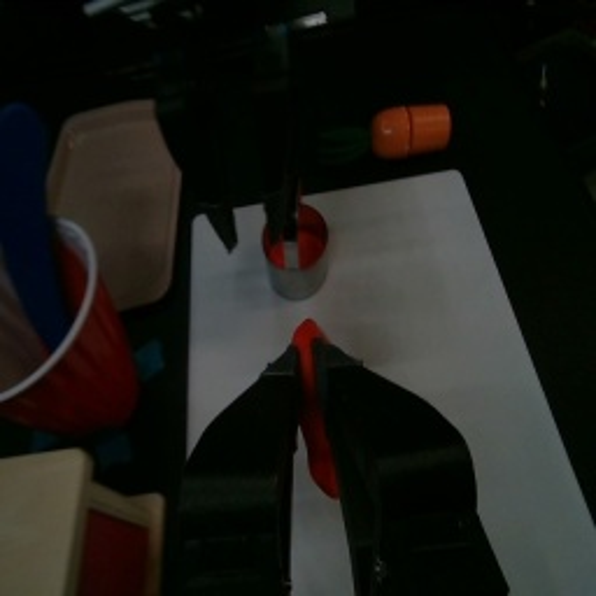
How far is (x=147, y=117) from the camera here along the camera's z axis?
0.396 metres

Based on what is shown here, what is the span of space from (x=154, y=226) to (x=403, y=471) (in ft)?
1.036

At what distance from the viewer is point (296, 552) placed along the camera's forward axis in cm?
22.2

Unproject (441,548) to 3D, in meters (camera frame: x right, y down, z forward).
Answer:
(0.027, 0.035, 0.067)

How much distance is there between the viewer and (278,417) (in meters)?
0.089

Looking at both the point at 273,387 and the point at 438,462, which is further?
the point at 273,387

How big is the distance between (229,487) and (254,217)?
0.908ft

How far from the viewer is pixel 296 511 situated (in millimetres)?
232

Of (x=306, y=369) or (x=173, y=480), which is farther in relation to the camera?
(x=173, y=480)

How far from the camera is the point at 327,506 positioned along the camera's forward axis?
0.232m

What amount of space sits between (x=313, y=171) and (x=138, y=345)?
0.194m

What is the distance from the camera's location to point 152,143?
1.254 ft

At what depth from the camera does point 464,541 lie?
0.222ft

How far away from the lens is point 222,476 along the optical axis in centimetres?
7.1

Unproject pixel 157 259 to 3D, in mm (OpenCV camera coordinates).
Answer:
(-125, -26, 321)

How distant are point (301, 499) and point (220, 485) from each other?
179 mm

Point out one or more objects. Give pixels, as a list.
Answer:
- orange toy (413, 126)

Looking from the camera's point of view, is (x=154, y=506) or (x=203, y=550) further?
(x=154, y=506)
